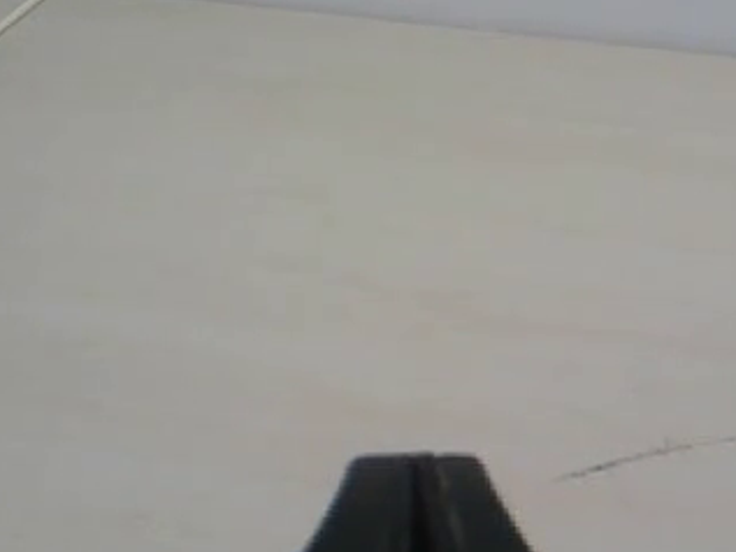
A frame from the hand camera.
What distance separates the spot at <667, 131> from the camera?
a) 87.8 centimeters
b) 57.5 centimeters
b)
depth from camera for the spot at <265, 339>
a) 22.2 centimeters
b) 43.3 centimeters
b)
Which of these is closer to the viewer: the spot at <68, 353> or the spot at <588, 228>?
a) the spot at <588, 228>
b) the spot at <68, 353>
b)
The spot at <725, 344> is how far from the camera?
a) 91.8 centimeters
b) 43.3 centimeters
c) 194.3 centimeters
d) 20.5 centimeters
b)
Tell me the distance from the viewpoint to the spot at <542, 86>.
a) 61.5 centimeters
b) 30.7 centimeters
a)
